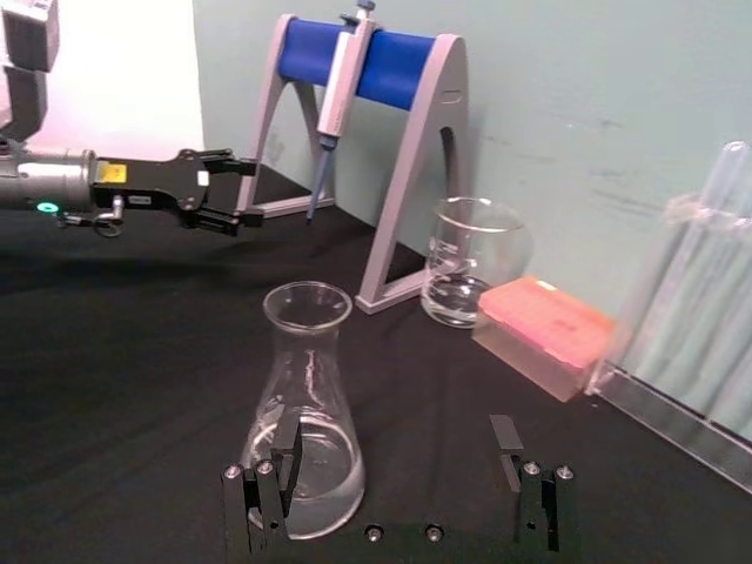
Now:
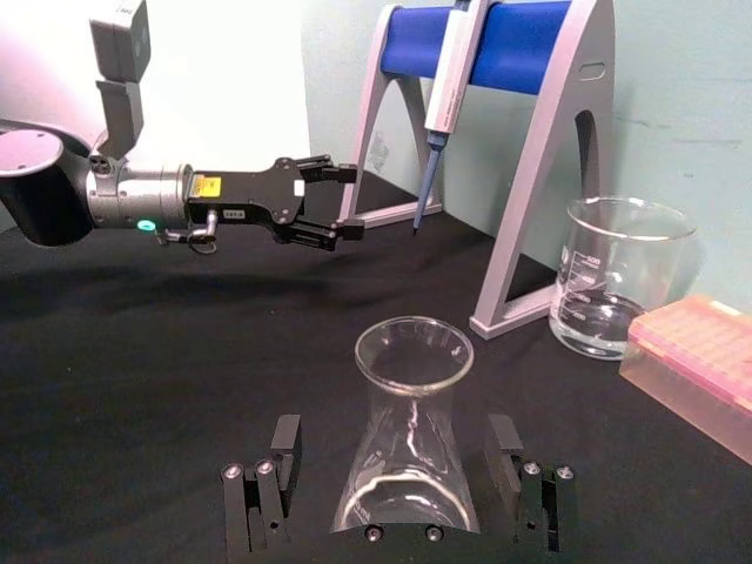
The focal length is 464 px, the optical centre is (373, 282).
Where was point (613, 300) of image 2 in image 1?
[471, 281]
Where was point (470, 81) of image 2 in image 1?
[357, 93]
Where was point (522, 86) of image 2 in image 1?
[398, 102]
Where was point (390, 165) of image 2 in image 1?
[285, 160]
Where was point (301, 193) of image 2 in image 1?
[205, 183]
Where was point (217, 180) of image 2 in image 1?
[123, 167]
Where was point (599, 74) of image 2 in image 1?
[457, 99]
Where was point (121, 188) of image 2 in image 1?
[22, 170]
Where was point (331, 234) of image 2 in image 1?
[234, 221]
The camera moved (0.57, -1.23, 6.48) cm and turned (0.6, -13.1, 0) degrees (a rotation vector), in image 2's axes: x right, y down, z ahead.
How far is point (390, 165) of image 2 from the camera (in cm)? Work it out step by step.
Same point in image 1: (285, 160)
Lens distortion: small
Without the rotation = (285, 160) rotated by (-0.6, 13.1, 0) degrees = (392, 167)
Disparity in x = 392 − 390 = 2 px, too small to triangulate
Depth by eye ≈ 82.0 cm
